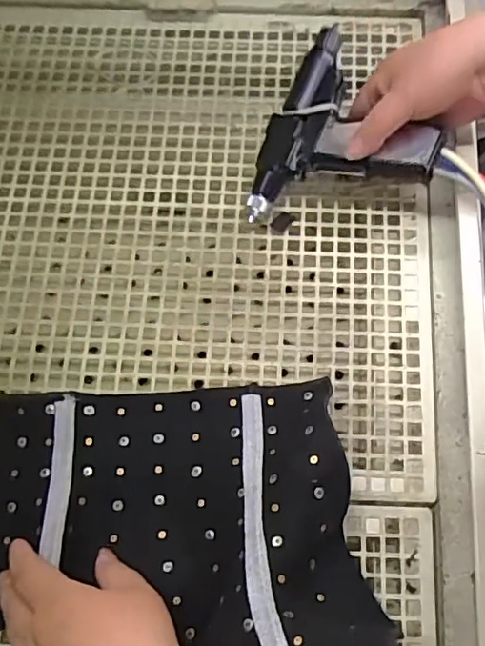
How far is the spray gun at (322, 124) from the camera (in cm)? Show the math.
Edge pixels: (261, 143), (445, 143)
Actual span ≈ 14.3 cm
Span in the image = 445 - 261 = 184 px
Focal length ≈ 580 px
Distance from the camera = focal length · actual span / span in the image = 580 · 14.3 / 184 = 45.1 cm
